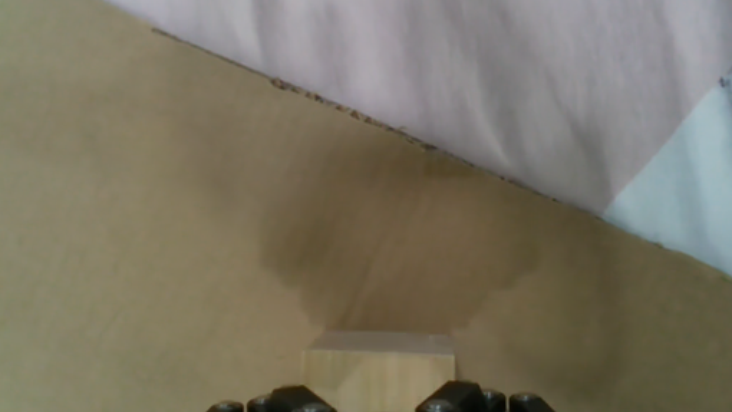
How far away from the viewer does the spot at [556, 59] sit? Tell me briefly. 314 mm from the camera.
How far away from the viewer does the spot at [501, 200] sit? Tell me briefly. 307 mm from the camera.
How far away from the viewer does the spot at [719, 26] sit? Tell me briefly. 309 mm from the camera.
How far away from the viewer does the spot at [109, 158] sit? Tell me briefly. 320 mm from the camera.
